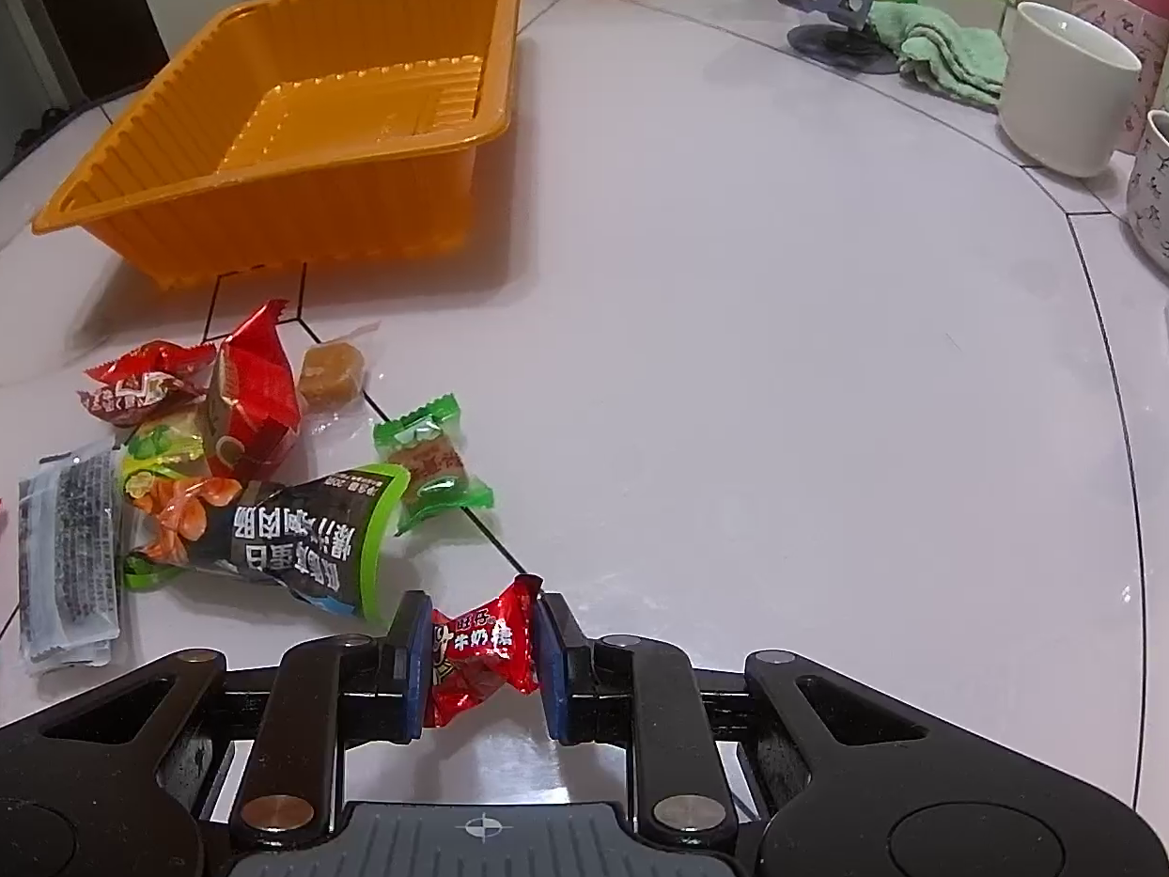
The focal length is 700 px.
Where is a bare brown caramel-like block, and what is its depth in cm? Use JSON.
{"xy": [332, 370], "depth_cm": 24.3}
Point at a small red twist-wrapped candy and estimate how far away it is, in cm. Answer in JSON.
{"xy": [480, 662], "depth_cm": 13.6}
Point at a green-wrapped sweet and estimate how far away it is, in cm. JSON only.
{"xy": [433, 464], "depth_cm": 20.8}
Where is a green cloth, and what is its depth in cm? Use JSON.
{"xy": [950, 55], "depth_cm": 32.3}
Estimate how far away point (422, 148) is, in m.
0.227
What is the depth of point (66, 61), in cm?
241.0
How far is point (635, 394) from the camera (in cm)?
23.6
